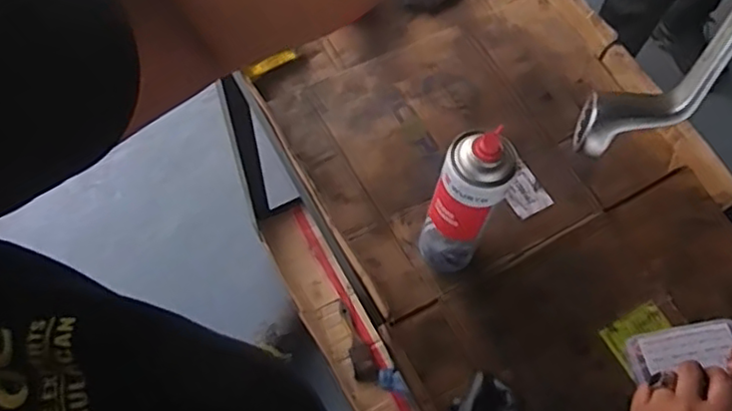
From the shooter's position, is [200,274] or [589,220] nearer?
[589,220]

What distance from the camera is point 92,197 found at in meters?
1.734

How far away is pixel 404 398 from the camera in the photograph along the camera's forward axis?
54.86 inches

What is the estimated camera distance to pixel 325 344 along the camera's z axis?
1482 mm

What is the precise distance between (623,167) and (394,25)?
1.196ft

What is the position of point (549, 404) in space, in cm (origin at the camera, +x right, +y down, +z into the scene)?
(19.5, 21.2, 67.8)

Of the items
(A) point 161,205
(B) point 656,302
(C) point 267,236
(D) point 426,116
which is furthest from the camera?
(A) point 161,205

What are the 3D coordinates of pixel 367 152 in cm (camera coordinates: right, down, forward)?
(0.2, -6.8, 80.9)

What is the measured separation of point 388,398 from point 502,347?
779 millimetres

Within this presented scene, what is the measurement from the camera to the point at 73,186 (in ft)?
5.623

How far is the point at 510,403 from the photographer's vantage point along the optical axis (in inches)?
23.38

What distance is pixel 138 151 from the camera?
1796 millimetres

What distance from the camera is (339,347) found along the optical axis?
58.25 inches

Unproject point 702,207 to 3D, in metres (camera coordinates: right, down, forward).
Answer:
(0.418, 0.003, 0.790)

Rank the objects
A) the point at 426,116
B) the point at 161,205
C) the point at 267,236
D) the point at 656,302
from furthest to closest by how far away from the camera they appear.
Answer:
1. the point at 161,205
2. the point at 267,236
3. the point at 426,116
4. the point at 656,302

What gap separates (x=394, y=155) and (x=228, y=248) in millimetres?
1000

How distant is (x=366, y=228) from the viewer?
29.96 inches

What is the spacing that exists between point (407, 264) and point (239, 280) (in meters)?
1.013

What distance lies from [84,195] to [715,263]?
153.5 centimetres

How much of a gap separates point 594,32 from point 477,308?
1.382 ft

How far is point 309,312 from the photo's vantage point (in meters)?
1.501

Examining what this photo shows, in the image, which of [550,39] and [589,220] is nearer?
[589,220]

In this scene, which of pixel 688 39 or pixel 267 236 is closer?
pixel 267 236
